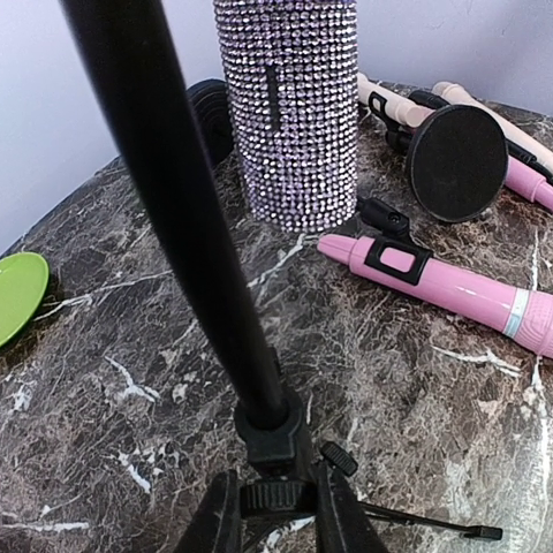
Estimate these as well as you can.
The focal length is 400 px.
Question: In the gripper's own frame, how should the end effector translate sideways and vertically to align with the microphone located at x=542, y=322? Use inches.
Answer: Right: 7.1 in and down: 1.2 in

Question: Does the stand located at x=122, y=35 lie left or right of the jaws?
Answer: Left

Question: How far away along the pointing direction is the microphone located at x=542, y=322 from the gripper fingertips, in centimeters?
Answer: About 13.1 cm

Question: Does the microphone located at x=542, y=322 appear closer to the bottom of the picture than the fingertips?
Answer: No

